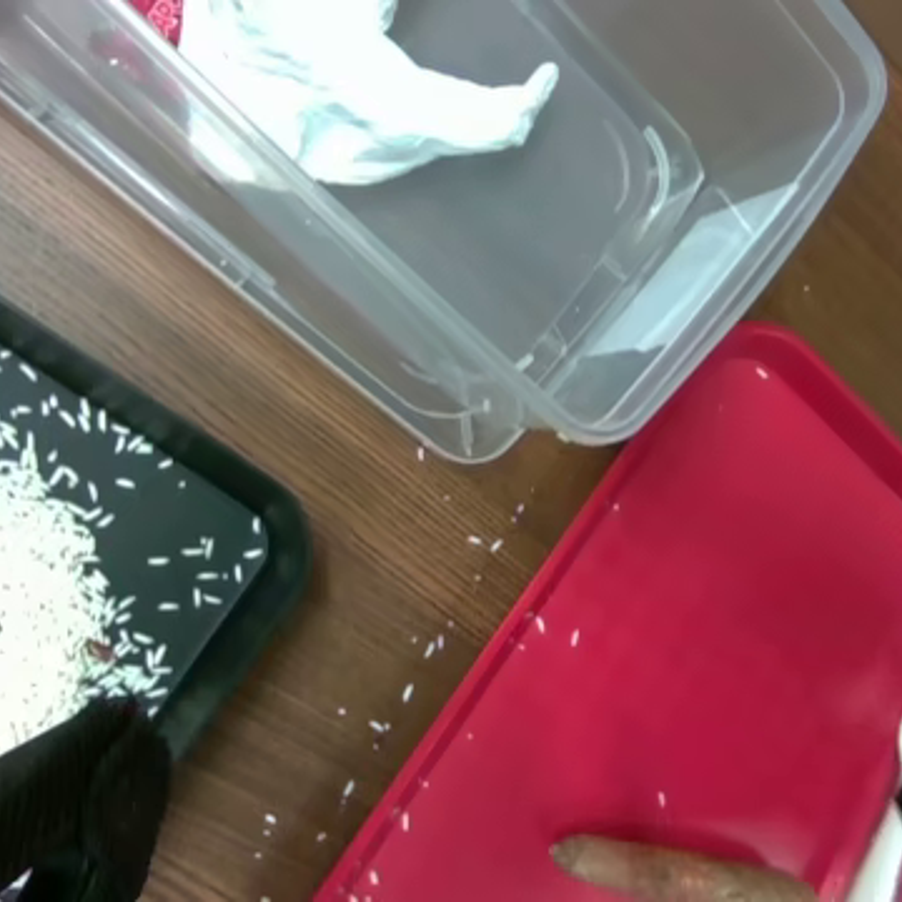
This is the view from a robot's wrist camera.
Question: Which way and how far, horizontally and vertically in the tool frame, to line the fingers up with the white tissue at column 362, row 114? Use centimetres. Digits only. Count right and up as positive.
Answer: [-7, 5]

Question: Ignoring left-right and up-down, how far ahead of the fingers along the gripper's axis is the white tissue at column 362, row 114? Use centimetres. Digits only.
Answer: 26

